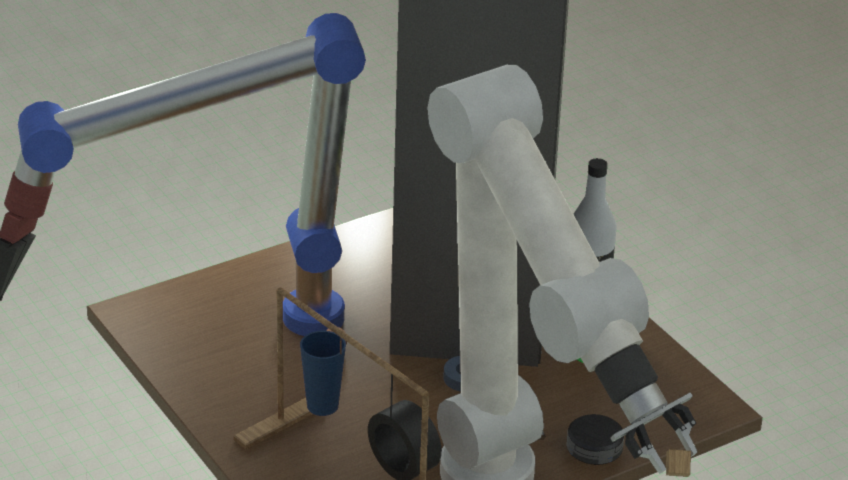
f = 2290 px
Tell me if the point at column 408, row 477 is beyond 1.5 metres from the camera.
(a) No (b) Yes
b
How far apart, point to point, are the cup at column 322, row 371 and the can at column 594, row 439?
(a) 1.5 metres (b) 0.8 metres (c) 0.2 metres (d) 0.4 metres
d
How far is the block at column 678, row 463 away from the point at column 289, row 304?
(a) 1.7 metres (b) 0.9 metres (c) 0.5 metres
b
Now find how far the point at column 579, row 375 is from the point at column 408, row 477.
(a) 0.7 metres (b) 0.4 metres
b
